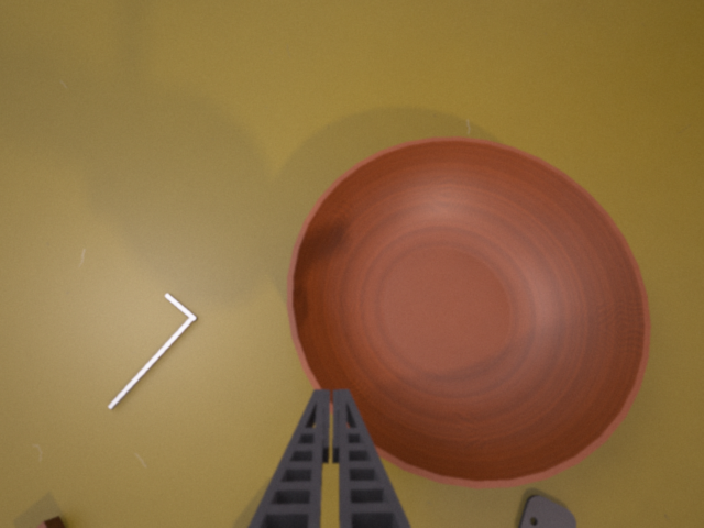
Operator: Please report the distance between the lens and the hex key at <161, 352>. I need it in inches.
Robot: 10 in.
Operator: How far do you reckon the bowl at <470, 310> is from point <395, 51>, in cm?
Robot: 22 cm.
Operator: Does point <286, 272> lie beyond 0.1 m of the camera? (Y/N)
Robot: Y.
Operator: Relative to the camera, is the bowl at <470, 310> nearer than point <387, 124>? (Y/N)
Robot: Y.
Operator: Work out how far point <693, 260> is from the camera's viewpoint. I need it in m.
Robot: 0.27 m.
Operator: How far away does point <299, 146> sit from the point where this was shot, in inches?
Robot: 12 in.
